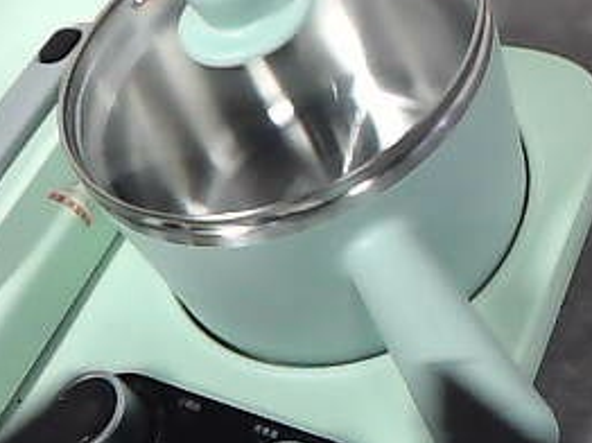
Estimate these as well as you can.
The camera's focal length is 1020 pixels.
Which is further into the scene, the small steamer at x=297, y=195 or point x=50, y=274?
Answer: Point x=50, y=274.
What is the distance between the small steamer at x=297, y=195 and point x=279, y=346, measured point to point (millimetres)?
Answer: Approx. 79 mm.
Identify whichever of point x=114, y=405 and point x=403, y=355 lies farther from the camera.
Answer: Point x=114, y=405.
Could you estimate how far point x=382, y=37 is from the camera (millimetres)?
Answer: Approx. 350 mm.
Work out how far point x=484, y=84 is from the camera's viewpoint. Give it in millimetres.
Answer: Approx. 321 mm.
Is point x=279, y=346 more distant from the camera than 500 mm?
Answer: No.
